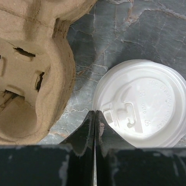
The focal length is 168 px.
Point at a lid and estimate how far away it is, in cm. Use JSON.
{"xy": [143, 105], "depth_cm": 15.4}
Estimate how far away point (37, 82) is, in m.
0.164
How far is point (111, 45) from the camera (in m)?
0.185
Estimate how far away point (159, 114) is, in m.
0.156
